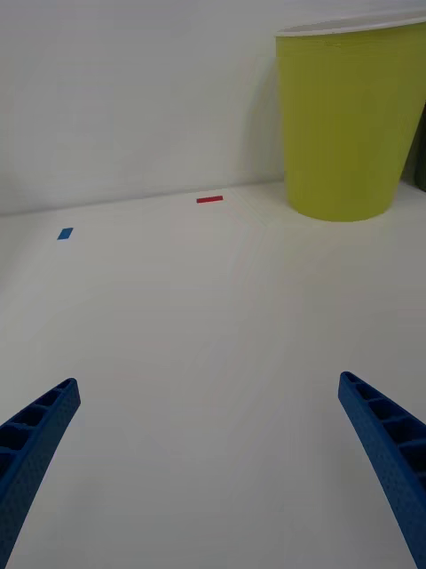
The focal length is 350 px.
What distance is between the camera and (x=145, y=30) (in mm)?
484

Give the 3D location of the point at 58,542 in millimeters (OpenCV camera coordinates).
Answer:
(-95, 159, 214)

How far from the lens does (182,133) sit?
1.881ft

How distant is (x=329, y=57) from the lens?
1.208 feet

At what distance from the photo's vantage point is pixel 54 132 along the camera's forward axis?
0.558m

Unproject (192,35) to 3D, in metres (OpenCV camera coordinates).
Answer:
(-0.028, -0.356, 0.491)

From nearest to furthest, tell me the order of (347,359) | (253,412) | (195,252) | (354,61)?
(253,412) < (347,359) < (354,61) < (195,252)

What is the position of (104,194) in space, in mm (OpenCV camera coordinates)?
(-195, -167, 630)

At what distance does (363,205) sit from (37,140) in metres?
0.516

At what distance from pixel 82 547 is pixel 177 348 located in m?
0.166

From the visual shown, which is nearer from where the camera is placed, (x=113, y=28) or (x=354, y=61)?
(x=354, y=61)

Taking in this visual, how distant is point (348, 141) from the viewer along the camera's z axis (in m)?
0.424

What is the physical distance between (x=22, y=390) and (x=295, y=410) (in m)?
0.240

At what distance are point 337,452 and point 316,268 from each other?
22.6cm

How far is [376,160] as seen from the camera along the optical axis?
0.438 m

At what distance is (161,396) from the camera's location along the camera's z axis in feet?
0.962

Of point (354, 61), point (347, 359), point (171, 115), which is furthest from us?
point (171, 115)

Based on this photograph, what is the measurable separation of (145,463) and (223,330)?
0.144m

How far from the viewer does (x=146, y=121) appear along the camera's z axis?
558mm

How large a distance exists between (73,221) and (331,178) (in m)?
0.417

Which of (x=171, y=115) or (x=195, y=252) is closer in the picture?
(x=195, y=252)

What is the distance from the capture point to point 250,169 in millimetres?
619

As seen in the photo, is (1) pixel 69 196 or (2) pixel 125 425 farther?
(1) pixel 69 196
